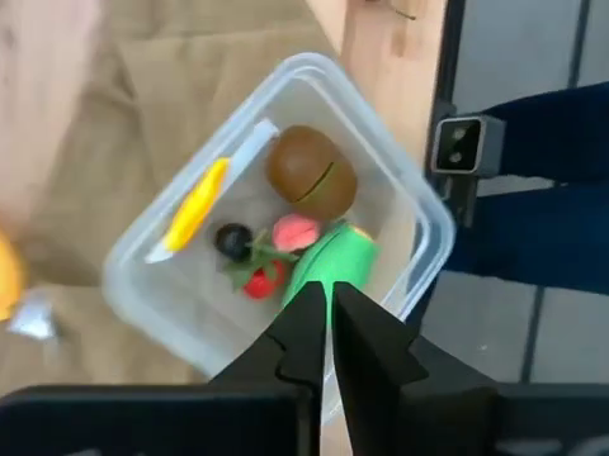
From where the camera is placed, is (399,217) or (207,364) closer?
(207,364)

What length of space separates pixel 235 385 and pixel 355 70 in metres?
0.313

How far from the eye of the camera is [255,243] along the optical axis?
10.78 inches

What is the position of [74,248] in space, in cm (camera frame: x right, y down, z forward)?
(-13.7, 1.2, 24.1)

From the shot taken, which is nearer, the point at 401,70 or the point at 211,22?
the point at 211,22

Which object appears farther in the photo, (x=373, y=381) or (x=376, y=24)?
(x=376, y=24)

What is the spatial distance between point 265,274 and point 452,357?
0.206m

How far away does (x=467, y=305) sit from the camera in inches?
56.85

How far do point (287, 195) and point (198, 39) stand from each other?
4.46 inches

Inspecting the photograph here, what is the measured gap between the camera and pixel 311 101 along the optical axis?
0.817 feet

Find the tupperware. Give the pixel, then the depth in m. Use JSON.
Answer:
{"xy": [183, 286], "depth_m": 0.270}

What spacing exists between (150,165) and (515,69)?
72.14 inches

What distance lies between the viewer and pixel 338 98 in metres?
0.242

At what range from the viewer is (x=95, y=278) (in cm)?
24.1

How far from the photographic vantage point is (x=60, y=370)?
245mm

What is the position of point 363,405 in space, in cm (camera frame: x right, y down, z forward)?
(1.1, 3.3, 7.5)

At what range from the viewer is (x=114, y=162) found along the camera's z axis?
248 millimetres

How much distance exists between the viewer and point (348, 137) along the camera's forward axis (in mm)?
266
